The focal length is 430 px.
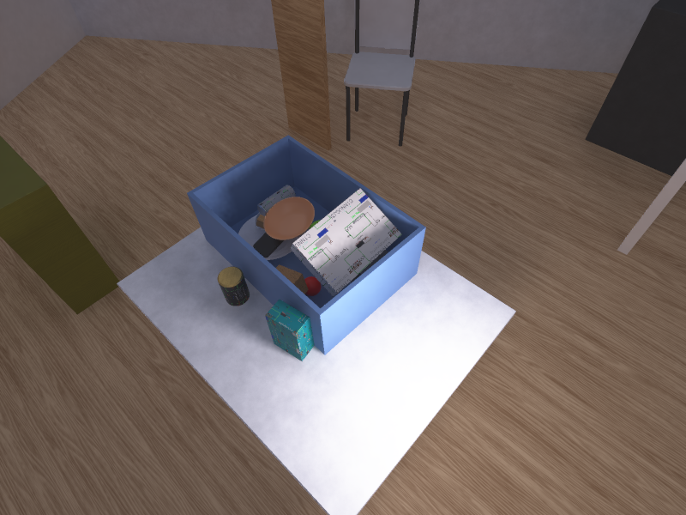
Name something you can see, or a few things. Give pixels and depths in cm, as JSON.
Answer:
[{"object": "bowl", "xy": [289, 218], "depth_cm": 142.0}, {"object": "box", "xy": [346, 241], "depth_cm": 120.4}, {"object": "can", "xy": [275, 199], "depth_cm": 145.0}]

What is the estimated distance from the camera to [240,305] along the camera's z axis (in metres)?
1.314

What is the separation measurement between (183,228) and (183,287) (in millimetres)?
1412

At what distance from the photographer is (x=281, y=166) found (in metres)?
1.525

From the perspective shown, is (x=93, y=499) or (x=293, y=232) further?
(x=93, y=499)

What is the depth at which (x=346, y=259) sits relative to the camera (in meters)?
1.191

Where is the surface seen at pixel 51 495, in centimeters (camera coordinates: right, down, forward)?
(-119.5, 97.4, 177.0)

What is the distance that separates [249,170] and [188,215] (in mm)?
1469

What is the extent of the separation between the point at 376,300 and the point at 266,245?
415 mm

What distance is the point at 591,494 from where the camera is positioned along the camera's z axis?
173.3 cm

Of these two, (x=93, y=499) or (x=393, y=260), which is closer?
(x=393, y=260)

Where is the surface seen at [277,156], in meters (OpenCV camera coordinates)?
(-0.225, -0.345, 1.481)

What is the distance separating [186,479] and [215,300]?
951mm

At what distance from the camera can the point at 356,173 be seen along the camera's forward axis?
9.657ft

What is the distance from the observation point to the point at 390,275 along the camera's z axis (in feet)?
4.008

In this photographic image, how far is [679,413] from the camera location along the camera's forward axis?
1.922 metres

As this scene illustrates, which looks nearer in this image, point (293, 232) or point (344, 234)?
point (344, 234)

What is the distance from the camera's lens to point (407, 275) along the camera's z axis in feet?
4.348
